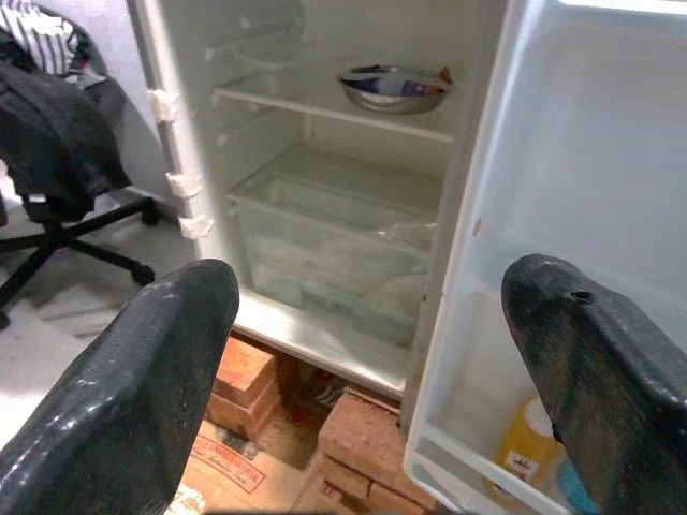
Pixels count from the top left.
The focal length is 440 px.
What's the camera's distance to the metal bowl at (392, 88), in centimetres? ~57.0 centimetres
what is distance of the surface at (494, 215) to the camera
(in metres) ~0.333 metres
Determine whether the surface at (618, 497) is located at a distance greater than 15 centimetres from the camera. No
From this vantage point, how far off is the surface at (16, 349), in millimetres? ~1058 millimetres
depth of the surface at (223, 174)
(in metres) ~0.725 metres
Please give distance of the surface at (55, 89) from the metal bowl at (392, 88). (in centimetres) ~80.0 centimetres
